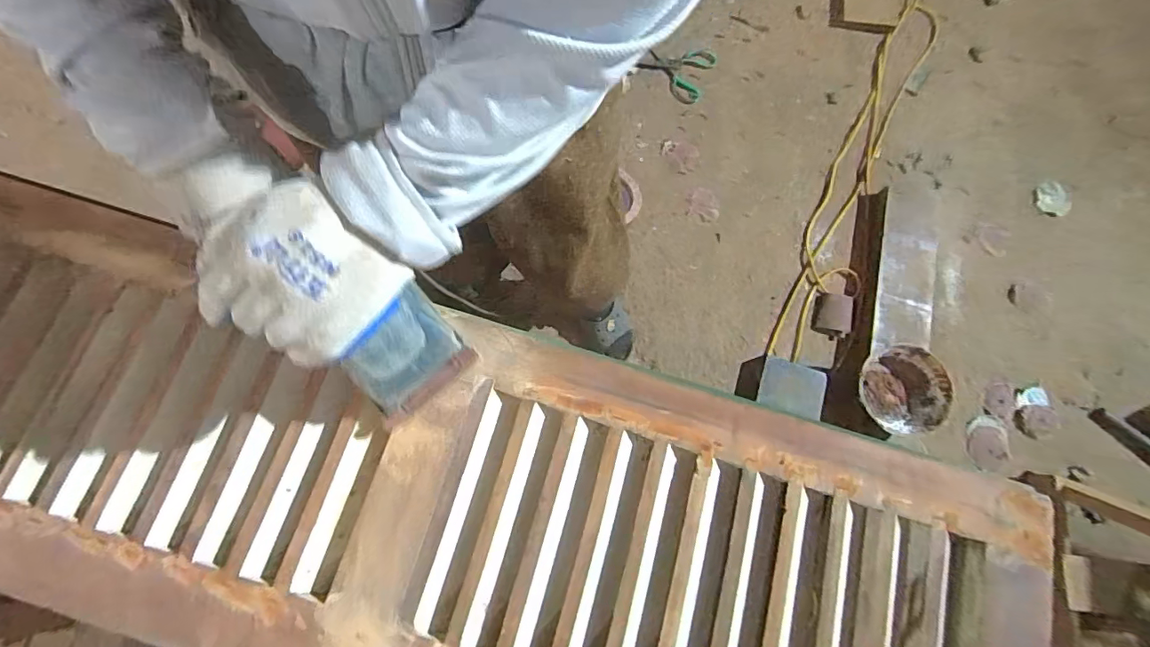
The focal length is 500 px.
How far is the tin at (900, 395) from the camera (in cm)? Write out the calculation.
Edges: (858, 389), (953, 389)
Physical size: about 22.2 cm
Apparent size = 953 - 858 = 95 px
Depth = focal length * physical size / apparent size = 500 * 22.2 / 95 = 116.8 cm
